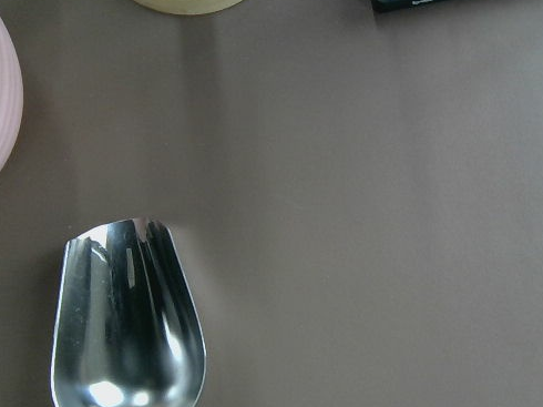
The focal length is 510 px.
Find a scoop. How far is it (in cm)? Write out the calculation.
Pixel: (129, 348)
Endpoints: (52, 350), (205, 364)
Apparent size = sqrt((205 - 52)^2 + (364 - 350)^2) = 154 px
Real size ≈ 9.8 cm
Distance from the camera = focal length * real size / apparent size = 510 * 9.8 / 154 = 32.5 cm
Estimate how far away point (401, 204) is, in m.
0.364
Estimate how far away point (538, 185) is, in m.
0.366
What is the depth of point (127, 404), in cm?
33.1
